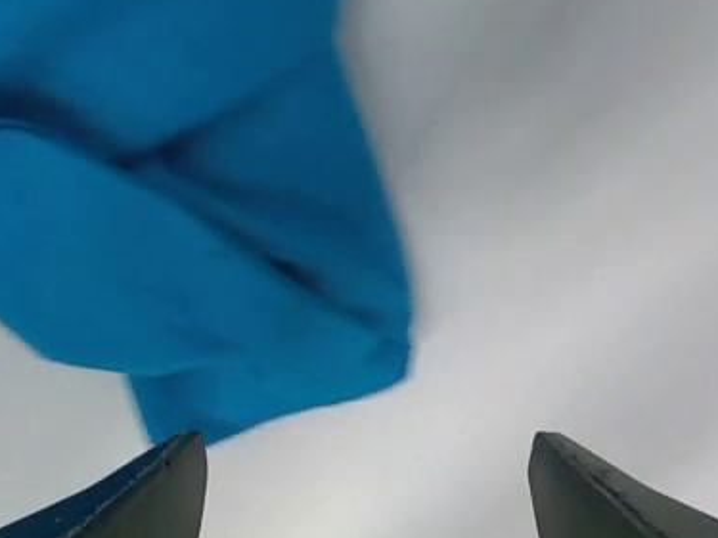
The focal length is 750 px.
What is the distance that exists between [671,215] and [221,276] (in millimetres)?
128

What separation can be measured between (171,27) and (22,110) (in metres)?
0.043

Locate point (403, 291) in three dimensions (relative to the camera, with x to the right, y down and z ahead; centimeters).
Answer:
(1.3, 0.7, 21.9)

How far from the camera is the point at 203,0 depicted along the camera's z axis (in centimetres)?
19.1

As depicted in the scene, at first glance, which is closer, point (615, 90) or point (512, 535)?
point (615, 90)

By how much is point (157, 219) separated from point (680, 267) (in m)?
0.148

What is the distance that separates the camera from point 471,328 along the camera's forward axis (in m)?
0.224

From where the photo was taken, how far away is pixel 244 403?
0.754 ft

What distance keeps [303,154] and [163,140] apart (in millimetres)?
37

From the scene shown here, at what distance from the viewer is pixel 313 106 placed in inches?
8.01

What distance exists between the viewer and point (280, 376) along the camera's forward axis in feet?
0.740

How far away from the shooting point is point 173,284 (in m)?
0.209

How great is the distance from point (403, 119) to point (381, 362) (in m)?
0.072

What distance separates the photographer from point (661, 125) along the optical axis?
0.204 meters

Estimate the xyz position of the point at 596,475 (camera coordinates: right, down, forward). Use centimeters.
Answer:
(3.5, 3.0, 10.7)

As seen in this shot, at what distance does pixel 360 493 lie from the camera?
0.803 ft

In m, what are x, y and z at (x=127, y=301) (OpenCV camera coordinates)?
(-0.065, 0.009, 0.211)

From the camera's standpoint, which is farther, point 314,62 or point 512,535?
point 512,535

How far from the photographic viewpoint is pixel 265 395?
0.229 meters

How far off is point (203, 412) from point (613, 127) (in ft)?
0.478
